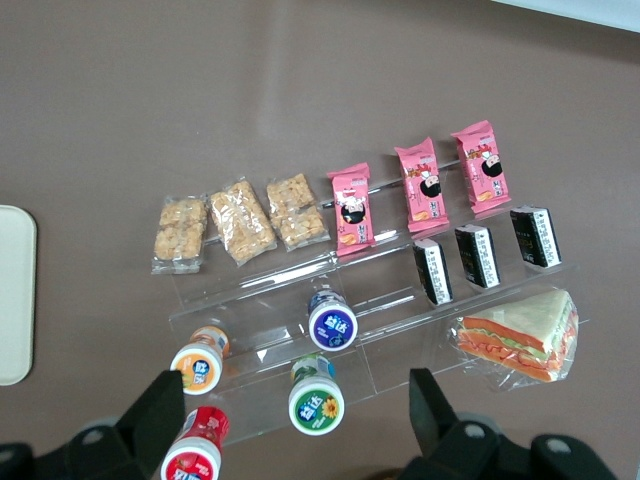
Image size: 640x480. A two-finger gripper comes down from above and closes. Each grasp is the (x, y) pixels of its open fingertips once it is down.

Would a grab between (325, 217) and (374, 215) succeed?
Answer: Yes

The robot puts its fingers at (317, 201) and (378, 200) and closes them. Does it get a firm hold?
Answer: Yes

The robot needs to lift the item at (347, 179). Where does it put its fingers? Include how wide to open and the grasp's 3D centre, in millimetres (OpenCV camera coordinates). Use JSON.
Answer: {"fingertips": [[326, 213], [372, 208]], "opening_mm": 67, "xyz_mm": [36, -43, 559]}

